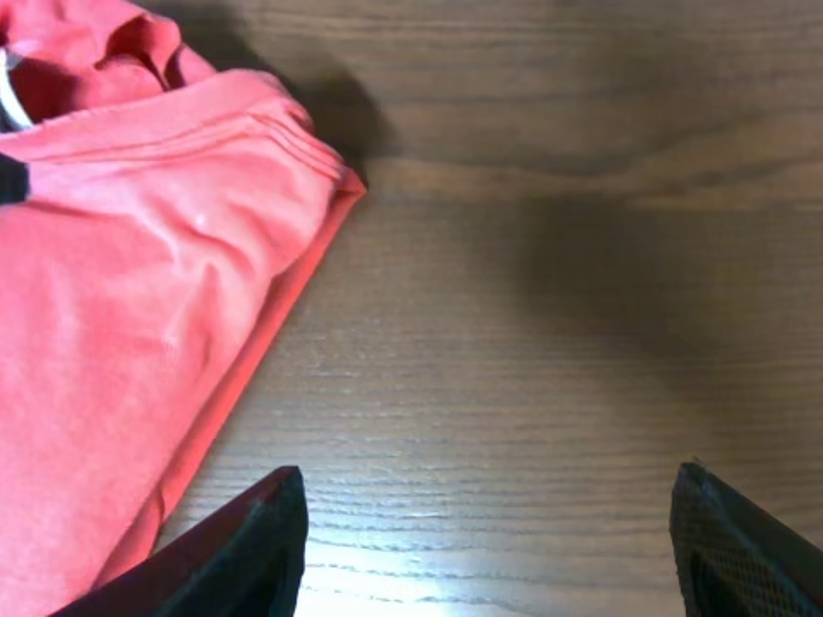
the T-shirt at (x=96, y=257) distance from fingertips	20.5 cm.
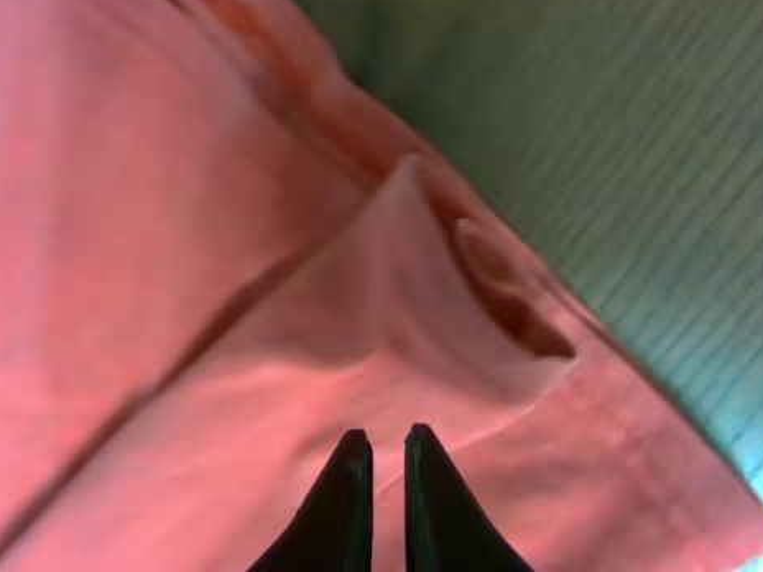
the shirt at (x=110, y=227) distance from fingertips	13.0 cm.
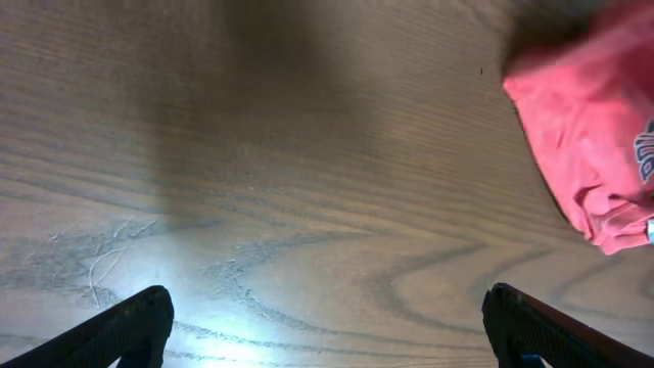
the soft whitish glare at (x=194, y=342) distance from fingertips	15.1 cm.
